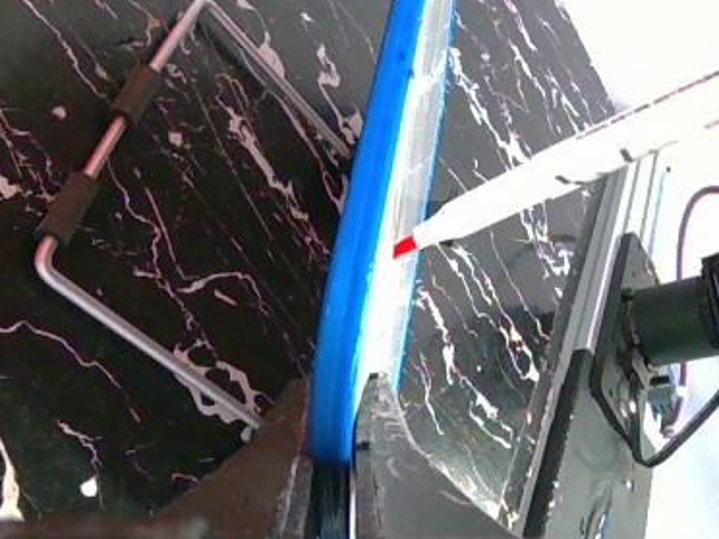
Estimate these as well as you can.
Query: Measure pixel column 505, row 400 to pixel column 484, row 238, straight line. Give it in cm. Use a full sentence.
Result: Pixel column 505, row 400 and pixel column 484, row 238 sit about 10.0 centimetres from each other.
Query: Do you think pixel column 617, row 377 or pixel column 484, row 238 is closer to the camera? Use a full sentence.
Result: Between pixel column 617, row 377 and pixel column 484, row 238, the one closer to the camera is pixel column 484, row 238.
Query: Tell me how far into the scene pixel column 113, row 107 sits, measured from the camera. Give it in cm. Use a full sentence.
Result: The depth at pixel column 113, row 107 is 27.1 centimetres.
